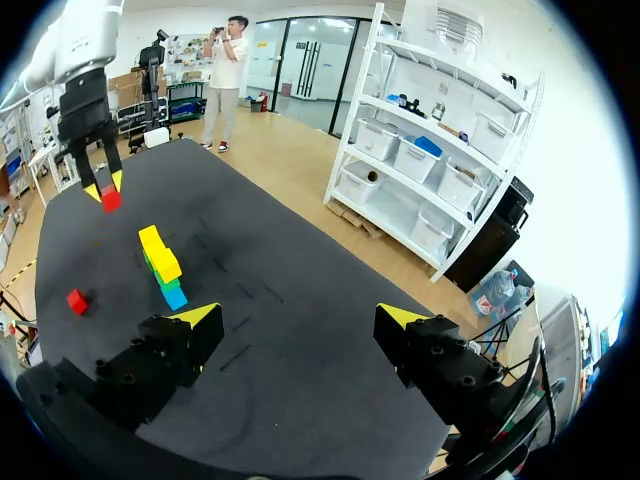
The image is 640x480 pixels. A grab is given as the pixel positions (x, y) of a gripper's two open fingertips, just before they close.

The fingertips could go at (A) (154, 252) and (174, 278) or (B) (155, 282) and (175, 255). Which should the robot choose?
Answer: B

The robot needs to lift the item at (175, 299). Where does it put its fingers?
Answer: [[146, 269], [177, 254]]

